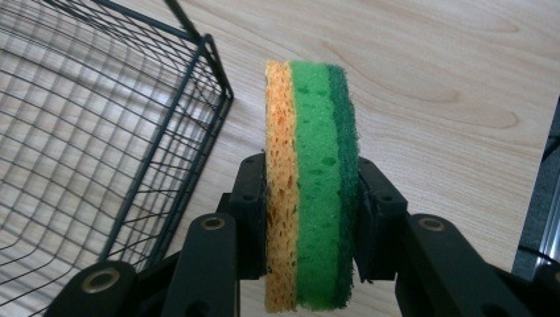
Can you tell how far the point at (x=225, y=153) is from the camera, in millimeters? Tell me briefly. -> The camera sees the point at (x=225, y=153) at a depth of 184mm.
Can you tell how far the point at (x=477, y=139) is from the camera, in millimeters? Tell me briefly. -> The camera sees the point at (x=477, y=139) at a depth of 186mm.
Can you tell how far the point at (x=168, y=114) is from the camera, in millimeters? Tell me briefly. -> The camera sees the point at (x=168, y=114) at a depth of 108mm.
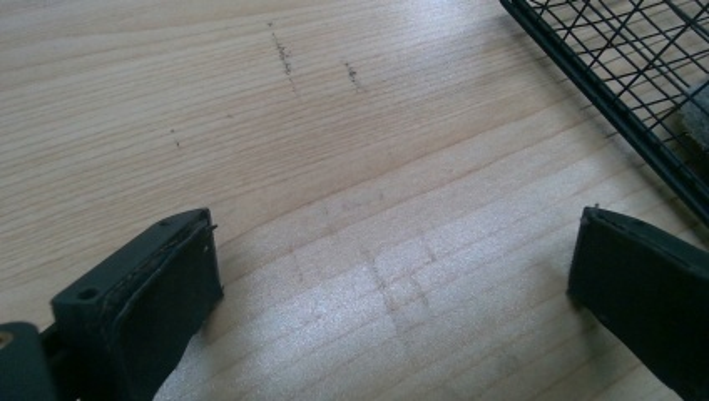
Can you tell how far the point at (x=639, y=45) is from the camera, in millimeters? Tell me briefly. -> The camera sees the point at (x=639, y=45) at a depth of 132mm.
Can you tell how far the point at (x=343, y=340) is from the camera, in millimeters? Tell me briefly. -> The camera sees the point at (x=343, y=340) at a depth of 89mm.
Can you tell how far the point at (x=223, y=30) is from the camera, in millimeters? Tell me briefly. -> The camera sees the point at (x=223, y=30) at a depth of 139mm.
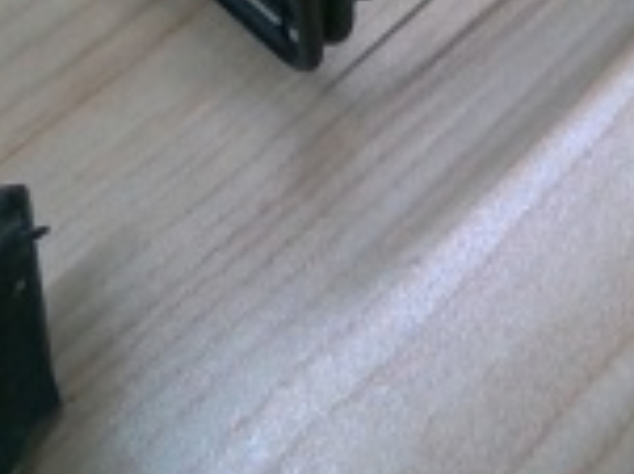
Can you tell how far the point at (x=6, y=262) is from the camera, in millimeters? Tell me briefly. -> The camera sees the point at (x=6, y=262) at a depth of 79mm.
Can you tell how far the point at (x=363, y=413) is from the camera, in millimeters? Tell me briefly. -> The camera sees the point at (x=363, y=413) at a depth of 95mm.
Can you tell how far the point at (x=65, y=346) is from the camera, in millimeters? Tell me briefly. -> The camera sees the point at (x=65, y=346) at a depth of 100mm.
